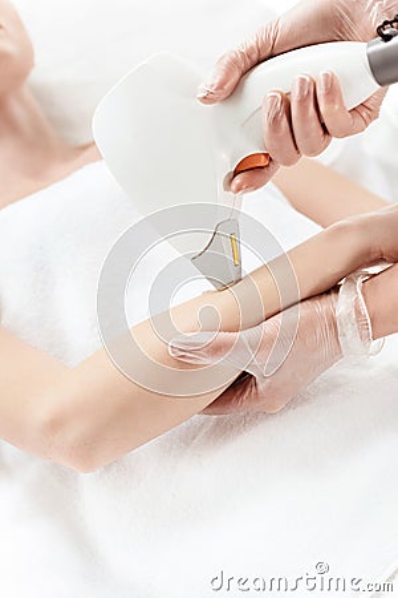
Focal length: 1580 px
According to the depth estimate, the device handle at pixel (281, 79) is 42.6 in from the camera.
